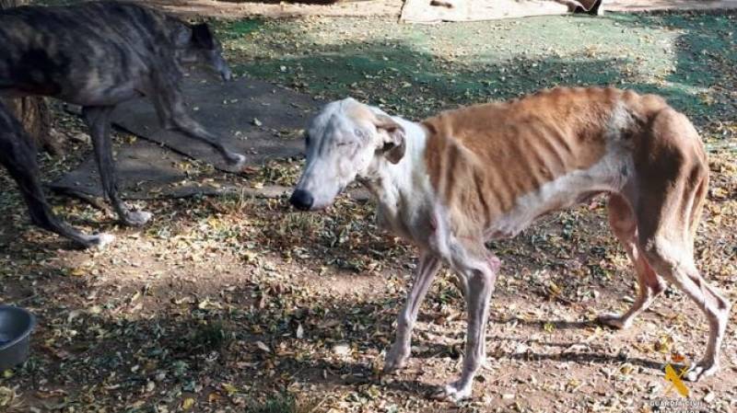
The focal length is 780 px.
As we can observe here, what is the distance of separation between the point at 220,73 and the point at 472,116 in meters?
2.76

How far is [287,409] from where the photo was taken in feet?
11.6

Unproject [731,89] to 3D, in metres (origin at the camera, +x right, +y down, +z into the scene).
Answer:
(3.65, -1.18, 7.84)

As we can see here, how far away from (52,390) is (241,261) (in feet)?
4.71

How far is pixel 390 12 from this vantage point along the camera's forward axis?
1017 cm

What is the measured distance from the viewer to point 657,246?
11.7ft

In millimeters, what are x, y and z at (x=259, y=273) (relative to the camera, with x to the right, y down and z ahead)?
(-664, 409, 4734)

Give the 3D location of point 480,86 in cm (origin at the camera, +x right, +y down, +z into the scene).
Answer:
(112, -121, 781)

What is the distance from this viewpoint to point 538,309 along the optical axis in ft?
14.6

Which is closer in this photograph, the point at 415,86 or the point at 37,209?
the point at 37,209

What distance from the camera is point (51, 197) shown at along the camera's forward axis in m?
5.53

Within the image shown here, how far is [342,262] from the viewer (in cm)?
489

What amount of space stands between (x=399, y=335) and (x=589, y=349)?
1.05m

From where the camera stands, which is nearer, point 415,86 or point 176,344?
point 176,344

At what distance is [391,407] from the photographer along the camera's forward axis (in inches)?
146

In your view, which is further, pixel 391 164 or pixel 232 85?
pixel 232 85

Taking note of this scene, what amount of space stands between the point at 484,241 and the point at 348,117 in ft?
3.27

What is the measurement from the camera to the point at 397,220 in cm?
336

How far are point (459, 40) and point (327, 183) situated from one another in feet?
22.1

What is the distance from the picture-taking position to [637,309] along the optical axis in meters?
4.23

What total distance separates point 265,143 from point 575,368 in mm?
3376

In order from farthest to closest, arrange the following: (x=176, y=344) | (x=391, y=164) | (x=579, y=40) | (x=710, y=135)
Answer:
(x=579, y=40) → (x=710, y=135) → (x=176, y=344) → (x=391, y=164)

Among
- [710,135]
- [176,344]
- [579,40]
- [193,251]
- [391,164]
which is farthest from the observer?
[579,40]
